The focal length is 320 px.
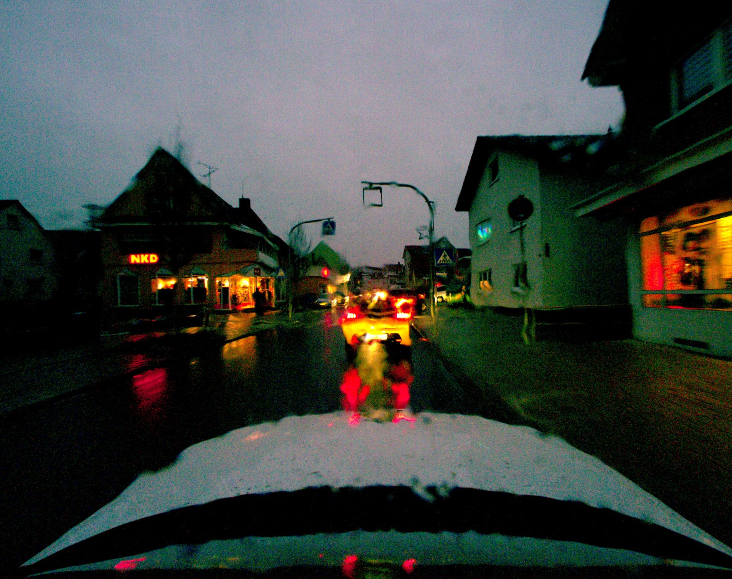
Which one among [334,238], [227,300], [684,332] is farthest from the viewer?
[227,300]

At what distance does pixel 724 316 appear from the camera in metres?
5.59

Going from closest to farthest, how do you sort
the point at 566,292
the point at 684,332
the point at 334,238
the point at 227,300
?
the point at 684,332
the point at 566,292
the point at 334,238
the point at 227,300

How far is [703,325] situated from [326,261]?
73.2 meters

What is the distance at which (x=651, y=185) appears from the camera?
6.12m

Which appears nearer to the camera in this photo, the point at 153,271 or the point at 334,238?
the point at 334,238

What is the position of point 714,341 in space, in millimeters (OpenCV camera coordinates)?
(6410, 934, 5787)

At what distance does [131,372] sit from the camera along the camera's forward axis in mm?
7069

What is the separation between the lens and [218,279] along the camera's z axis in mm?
26265

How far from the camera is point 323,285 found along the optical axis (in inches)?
1785

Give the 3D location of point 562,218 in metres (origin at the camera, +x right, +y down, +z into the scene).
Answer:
(7.47, -2.66, 12.08)

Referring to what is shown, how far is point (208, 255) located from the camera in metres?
25.8

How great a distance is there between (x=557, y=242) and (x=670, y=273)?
17.1 feet

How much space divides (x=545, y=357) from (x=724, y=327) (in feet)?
9.66

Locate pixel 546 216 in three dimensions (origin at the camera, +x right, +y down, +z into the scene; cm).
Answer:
(685, -274, 1211)

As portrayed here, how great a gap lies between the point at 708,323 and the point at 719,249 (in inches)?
53.8

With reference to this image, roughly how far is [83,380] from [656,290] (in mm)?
12202

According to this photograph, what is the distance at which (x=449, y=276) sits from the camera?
25.4 m

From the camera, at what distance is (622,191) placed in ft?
21.5

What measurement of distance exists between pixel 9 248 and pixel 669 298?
1642 inches

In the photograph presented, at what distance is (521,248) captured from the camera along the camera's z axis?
1377cm

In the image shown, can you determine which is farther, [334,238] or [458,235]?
[334,238]

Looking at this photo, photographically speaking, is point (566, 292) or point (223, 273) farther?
point (223, 273)
